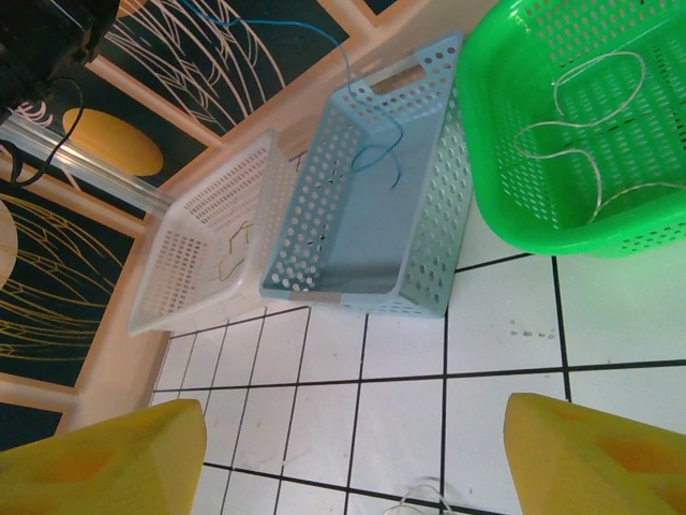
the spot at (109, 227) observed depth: 85 cm.
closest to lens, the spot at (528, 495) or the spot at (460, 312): The spot at (528, 495).
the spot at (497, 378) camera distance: 34 cm.
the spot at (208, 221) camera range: 80 cm.
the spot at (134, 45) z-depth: 58 cm.
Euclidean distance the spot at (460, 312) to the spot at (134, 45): 56 cm.
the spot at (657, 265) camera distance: 29 cm.
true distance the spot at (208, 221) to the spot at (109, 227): 22 cm.
